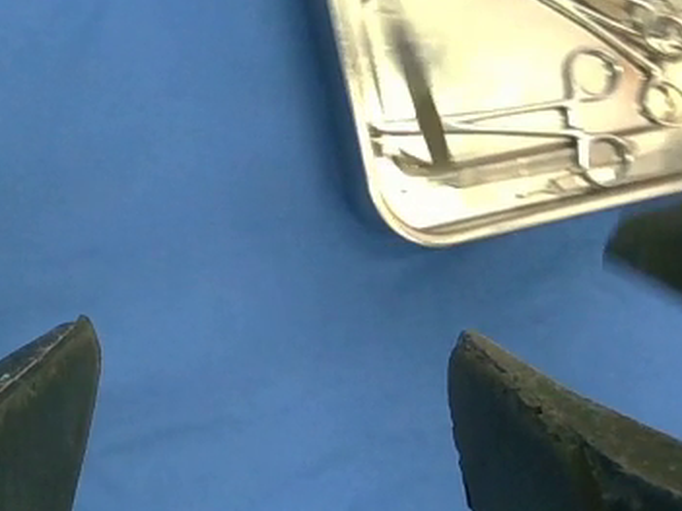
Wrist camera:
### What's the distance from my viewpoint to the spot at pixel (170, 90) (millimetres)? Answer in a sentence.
In this image, the depth of the spot at pixel (170, 90) is roughly 323 mm.

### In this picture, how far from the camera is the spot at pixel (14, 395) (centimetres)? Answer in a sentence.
The range from the camera to the spot at pixel (14, 395) is 10.2 cm.

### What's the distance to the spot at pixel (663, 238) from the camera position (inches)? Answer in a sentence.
The z-distance from the camera to the spot at pixel (663, 238) is 8.9 in.

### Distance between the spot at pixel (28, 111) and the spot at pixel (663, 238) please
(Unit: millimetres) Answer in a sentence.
The estimated distance from the spot at pixel (663, 238) to the spot at pixel (28, 111) is 239 mm.

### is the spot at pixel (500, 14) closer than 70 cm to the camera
Yes

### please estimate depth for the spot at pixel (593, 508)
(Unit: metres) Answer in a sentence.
Along the camera's viewing axis, the spot at pixel (593, 508) is 0.083 m out.

